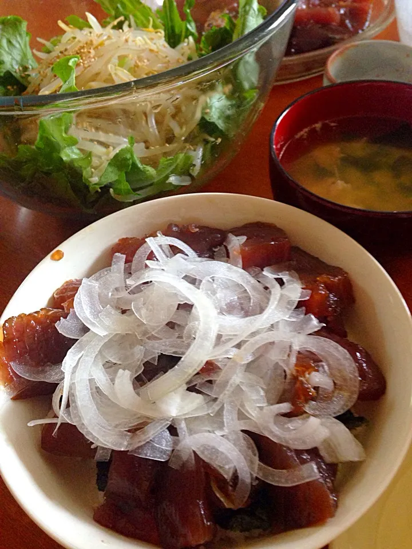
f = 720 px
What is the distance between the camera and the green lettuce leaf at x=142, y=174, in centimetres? 35.7 cm.
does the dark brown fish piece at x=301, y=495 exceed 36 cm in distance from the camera No.
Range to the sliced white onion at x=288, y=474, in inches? 10.5 in.
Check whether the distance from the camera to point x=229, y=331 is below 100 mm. No.
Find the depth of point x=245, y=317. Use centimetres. 30.7 cm.
